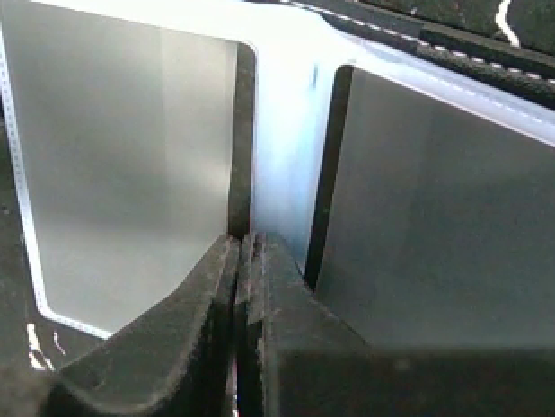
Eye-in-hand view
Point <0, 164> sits 0.164 m from the camera.
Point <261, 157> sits 0.133 m from the camera.
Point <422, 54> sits 0.111 m from the camera.
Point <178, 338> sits 0.088 m from the camera.
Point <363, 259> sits 0.130 m from the camera.
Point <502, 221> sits 0.112 m from the camera.
